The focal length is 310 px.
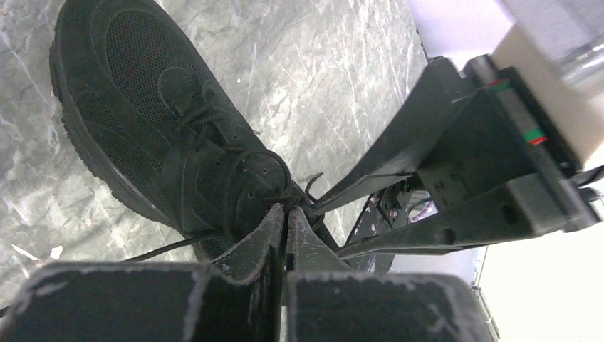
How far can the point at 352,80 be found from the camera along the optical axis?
42.9cm

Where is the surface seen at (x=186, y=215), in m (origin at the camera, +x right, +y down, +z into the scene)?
(-0.077, 0.028, 0.205)

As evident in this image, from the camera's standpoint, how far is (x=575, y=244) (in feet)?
2.75

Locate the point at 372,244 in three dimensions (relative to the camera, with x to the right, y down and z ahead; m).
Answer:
(0.039, 0.039, 0.169)

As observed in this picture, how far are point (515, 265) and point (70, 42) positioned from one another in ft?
3.71

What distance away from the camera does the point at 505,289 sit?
2.992ft

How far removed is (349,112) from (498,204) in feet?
1.06

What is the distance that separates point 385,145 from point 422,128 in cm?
2.3

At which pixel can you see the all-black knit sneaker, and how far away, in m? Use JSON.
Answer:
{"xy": [142, 107], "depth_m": 0.184}

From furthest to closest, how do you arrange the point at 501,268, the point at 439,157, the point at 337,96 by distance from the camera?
1. the point at 501,268
2. the point at 337,96
3. the point at 439,157

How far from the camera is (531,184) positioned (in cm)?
11.2

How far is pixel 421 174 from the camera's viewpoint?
0.20 meters

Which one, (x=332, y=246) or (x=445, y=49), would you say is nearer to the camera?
(x=332, y=246)

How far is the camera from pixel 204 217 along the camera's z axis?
8.03 inches

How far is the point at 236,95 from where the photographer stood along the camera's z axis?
0.988 feet

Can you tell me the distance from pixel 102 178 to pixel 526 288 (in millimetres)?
1103

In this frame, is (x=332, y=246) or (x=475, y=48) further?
(x=475, y=48)

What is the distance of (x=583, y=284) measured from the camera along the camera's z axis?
0.82 m
